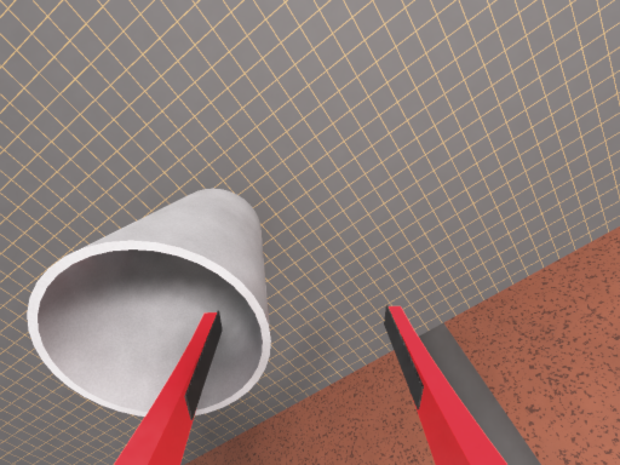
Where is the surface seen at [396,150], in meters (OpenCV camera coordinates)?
(0.053, -0.050, 0.180)

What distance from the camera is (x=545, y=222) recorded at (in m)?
0.208

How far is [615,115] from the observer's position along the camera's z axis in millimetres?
180

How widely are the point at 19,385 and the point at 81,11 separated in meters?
0.281

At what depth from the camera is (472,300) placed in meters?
0.233

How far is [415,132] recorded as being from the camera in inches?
6.95

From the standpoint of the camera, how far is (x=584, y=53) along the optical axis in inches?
6.49

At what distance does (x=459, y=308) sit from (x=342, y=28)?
0.212m

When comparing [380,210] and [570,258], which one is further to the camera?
[570,258]

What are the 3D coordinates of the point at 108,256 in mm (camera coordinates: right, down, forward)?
(-84, 10, 122)

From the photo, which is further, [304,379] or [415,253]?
[304,379]

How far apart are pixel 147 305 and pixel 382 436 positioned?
1.560ft

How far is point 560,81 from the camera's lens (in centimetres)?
17.0

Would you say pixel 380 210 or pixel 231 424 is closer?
pixel 380 210

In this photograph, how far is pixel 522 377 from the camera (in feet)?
1.369

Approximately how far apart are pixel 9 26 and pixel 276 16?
0.428 ft

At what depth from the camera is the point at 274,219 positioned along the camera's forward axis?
0.194 metres

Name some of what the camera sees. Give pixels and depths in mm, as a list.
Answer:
- cup [158,304]: 157 mm
